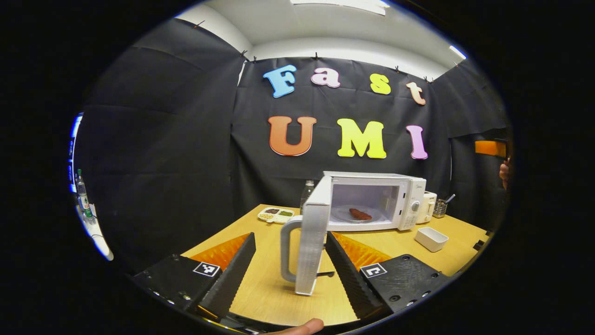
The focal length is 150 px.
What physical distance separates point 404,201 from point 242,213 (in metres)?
0.922

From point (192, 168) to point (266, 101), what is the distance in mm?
687

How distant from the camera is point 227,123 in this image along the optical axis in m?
0.830

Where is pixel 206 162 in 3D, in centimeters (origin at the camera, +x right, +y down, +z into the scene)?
(-49.7, -4.8, 72.4)

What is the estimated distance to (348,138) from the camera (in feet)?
2.971

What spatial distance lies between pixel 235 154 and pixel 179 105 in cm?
50.7

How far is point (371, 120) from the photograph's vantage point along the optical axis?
35.04 inches

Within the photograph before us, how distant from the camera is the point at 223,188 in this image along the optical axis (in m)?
0.829

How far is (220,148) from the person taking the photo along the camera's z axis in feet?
2.628

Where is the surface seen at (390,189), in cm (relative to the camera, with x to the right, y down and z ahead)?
(39.3, 8.9, 52.3)

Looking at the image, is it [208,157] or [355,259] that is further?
[208,157]

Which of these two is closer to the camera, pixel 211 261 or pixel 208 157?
pixel 211 261

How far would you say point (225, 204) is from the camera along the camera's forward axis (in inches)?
32.93

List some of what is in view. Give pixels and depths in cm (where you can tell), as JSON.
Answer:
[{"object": "utensil holder", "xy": [440, 208]}, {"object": "white microwave", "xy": [372, 197], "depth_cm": 63.9}, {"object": "bottle", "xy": [307, 188], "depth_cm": 53.6}, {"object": "handle", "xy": [284, 251]}, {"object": "wooden table", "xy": [260, 284]}]

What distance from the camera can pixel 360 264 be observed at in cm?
8.1

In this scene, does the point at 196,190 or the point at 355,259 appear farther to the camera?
the point at 196,190

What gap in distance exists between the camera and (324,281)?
0.238 metres

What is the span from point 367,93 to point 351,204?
0.916 metres
